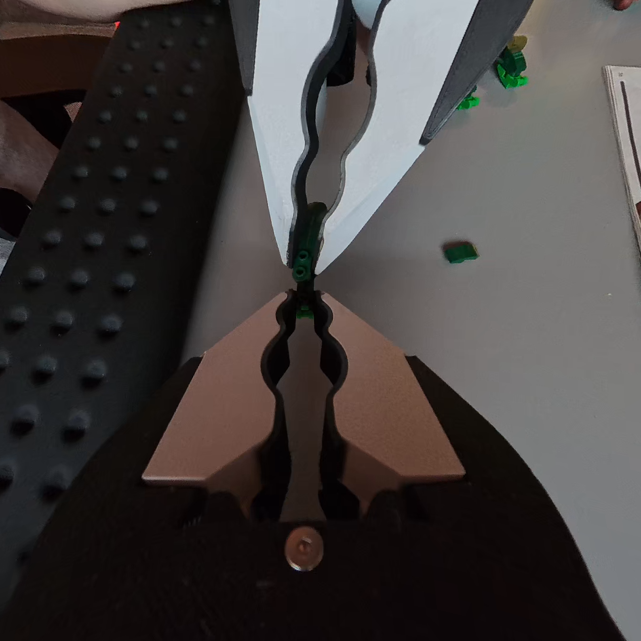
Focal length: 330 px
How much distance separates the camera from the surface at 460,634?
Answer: 4.2 cm
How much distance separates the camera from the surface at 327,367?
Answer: 10.9 cm
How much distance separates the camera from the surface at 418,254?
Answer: 18.5 cm
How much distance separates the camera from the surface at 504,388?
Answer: 16.1 cm
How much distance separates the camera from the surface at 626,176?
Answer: 20.3 cm
